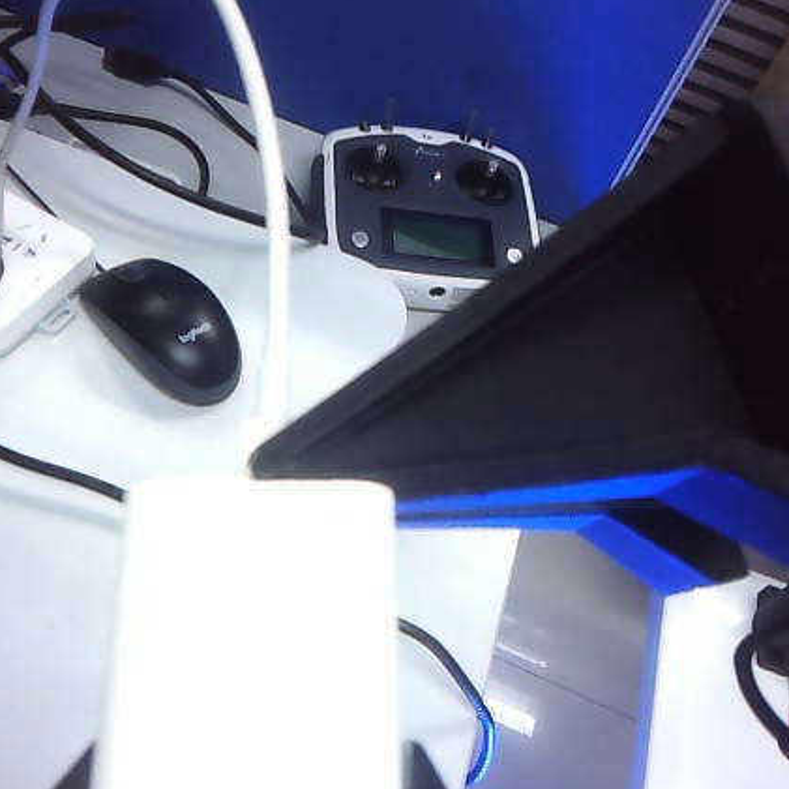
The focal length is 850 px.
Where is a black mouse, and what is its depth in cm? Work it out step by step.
Position in the image: (160, 315)
Endpoints: (113, 269), (234, 389)
Span in pixels = √((234 − 113)² + (389 − 269)²) = 170 px
Real span ≈ 10.0 cm
Depth = focal length × real span ÷ span in pixels = 850 × 10.0 ÷ 170 = 50.0 cm
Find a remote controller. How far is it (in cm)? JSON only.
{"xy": [433, 207], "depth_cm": 64.0}
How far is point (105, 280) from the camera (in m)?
0.49
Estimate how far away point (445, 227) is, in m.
0.64
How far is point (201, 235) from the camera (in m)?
0.56
